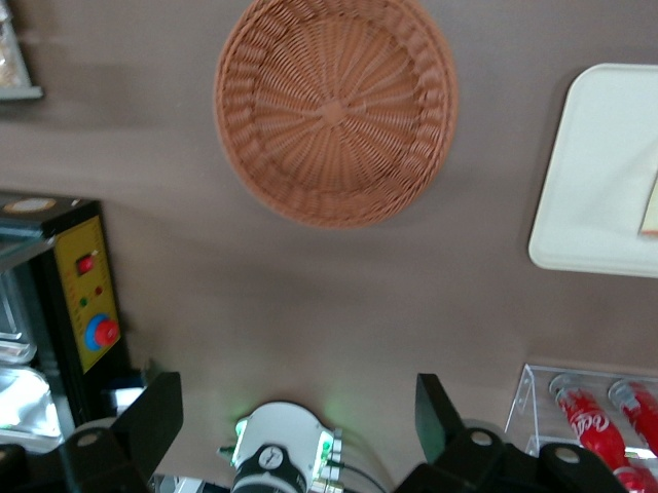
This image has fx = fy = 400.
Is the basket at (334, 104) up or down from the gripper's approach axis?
up
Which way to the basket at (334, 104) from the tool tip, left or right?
right
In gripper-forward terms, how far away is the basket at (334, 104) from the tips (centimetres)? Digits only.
39.0
